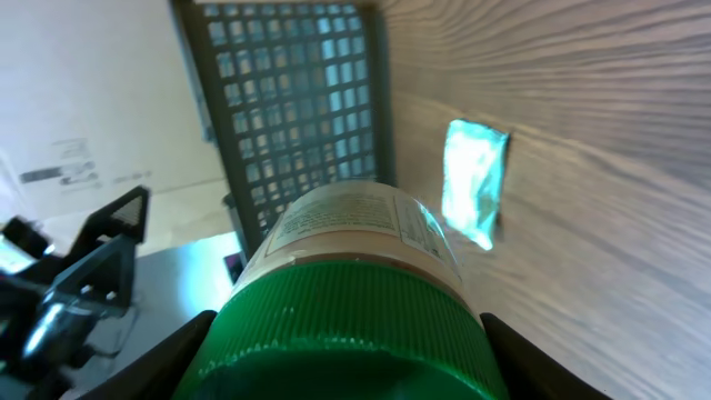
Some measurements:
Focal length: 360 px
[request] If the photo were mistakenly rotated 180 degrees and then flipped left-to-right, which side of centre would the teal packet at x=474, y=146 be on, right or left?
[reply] Right.
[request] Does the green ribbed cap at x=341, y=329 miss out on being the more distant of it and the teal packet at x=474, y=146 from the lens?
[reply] Yes.
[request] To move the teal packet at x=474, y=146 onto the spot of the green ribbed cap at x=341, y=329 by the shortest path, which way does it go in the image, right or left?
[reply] Left.
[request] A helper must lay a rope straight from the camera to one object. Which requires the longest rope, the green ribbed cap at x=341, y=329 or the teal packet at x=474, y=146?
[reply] The teal packet.
